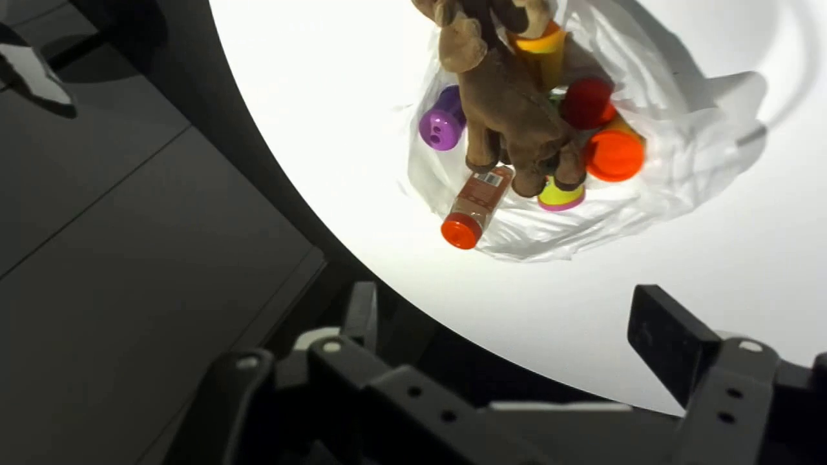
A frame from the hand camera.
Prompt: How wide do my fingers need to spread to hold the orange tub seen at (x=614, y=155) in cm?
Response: Around 5.2 centimeters across.

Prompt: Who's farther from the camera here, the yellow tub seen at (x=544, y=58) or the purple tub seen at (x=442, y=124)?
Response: The more distant is the purple tub.

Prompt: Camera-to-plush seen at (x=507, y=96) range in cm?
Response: The depth is 36.0 centimeters.

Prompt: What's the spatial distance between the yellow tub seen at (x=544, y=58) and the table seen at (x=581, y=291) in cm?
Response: Close to 38.5 centimeters.

